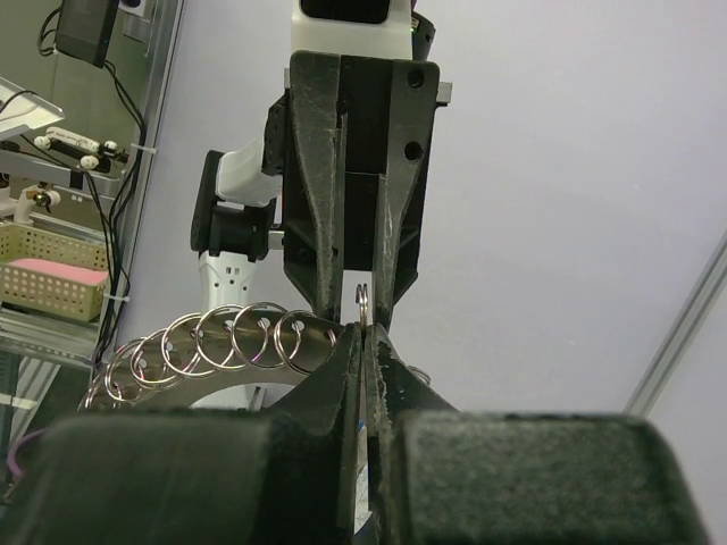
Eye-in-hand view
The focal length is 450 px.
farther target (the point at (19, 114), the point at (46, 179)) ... The point at (46, 179).
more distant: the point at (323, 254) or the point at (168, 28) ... The point at (168, 28).
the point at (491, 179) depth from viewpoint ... 75.8cm.
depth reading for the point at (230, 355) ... 15.2cm.
